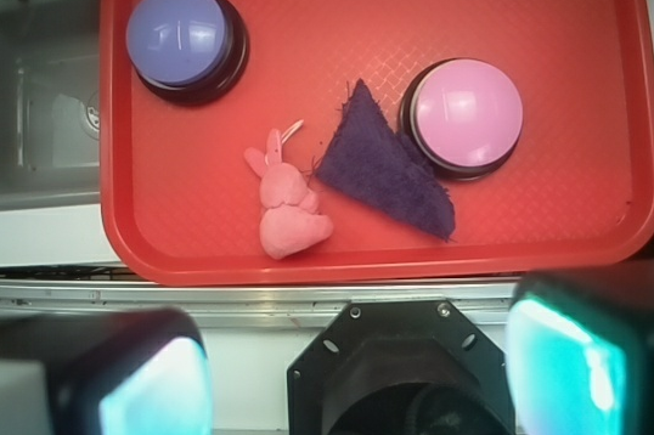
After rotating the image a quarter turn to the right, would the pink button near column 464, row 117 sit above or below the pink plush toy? Below
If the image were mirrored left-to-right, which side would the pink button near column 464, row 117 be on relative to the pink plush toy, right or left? Left
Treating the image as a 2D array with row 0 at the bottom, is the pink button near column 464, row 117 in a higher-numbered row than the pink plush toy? Yes
